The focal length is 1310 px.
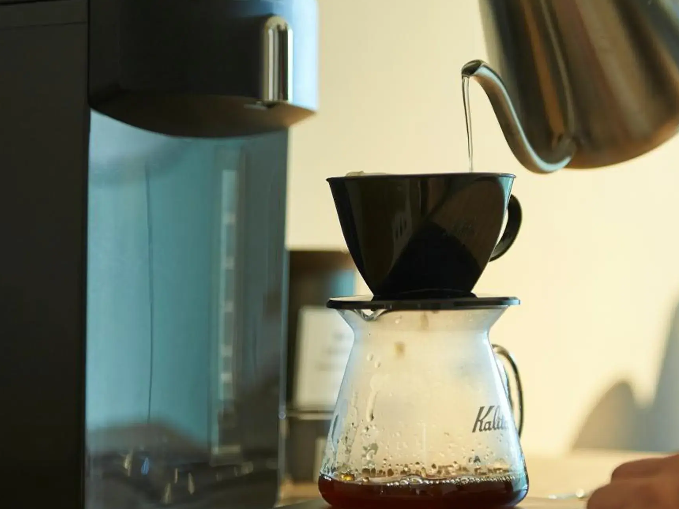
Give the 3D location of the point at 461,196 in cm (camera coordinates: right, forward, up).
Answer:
(7, 73, 3)

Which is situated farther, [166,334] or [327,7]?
[327,7]

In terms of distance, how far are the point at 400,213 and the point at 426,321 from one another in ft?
0.23

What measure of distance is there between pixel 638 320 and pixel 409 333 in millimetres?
1148

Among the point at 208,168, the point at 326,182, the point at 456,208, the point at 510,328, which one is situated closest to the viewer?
the point at 456,208

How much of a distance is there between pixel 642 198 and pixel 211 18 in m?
1.18

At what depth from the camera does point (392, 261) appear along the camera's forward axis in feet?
2.45

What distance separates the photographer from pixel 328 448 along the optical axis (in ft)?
2.57

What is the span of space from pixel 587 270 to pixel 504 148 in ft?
0.83

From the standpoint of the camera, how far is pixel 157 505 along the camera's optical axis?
82 cm

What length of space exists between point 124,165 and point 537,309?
0.94 meters

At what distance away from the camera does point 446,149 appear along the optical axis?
4.97 ft

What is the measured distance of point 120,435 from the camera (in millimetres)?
795

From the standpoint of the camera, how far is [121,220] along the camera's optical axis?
796mm

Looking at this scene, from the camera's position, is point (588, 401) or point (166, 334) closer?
point (166, 334)

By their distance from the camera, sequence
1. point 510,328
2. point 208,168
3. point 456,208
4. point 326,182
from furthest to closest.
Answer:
point 510,328 > point 326,182 > point 208,168 > point 456,208

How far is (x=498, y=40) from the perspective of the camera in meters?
0.87

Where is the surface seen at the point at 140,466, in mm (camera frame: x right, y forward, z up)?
(-123, 810, -131)

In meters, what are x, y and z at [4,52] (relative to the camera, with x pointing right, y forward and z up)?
(-0.20, 0.79, 0.12)

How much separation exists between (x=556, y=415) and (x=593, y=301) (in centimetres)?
18

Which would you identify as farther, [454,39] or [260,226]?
[454,39]

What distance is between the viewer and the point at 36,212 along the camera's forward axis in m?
0.78

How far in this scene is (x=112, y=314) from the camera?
79 centimetres
